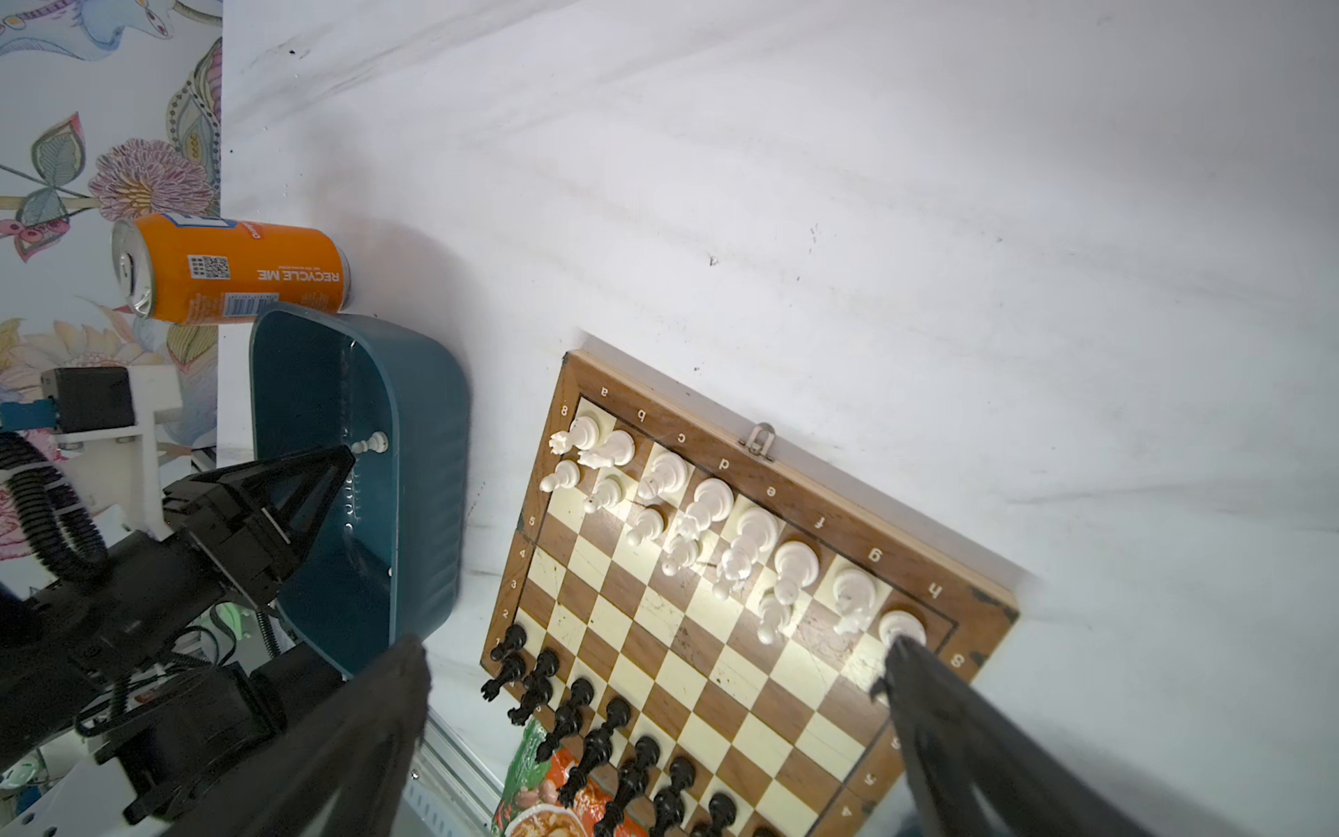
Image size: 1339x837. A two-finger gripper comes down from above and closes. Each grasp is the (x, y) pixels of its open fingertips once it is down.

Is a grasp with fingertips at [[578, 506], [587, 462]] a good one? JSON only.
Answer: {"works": false, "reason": "slips"}

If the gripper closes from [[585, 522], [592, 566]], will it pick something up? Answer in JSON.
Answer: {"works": false, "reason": "misses"}

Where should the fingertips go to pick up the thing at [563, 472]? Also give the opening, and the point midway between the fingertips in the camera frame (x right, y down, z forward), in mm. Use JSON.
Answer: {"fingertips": [[545, 471], [589, 478]], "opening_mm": 31, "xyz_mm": [-52, 43, 276]}

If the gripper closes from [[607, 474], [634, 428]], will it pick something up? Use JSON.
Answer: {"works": true}

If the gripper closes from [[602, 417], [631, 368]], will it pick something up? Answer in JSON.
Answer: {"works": false, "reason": "misses"}

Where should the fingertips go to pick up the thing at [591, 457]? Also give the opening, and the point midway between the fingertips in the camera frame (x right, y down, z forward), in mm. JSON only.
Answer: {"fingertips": [[608, 474], [629, 423]], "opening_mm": 31, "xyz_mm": [-20, 27, 254]}

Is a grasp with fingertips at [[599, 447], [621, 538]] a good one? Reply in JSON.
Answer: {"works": false, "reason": "blocked"}

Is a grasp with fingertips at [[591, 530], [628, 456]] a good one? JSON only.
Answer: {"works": false, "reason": "blocked"}

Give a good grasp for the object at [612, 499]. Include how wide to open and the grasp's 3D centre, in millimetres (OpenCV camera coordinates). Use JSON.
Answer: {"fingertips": [[585, 494], [632, 495]], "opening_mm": 32, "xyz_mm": [-26, 52, 264]}

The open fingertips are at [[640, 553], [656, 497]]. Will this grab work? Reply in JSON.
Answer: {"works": true}

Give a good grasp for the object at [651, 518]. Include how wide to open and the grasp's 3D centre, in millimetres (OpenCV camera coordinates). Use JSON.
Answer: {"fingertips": [[621, 548], [683, 500]], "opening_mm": 50, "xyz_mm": [-2, 66, 255]}

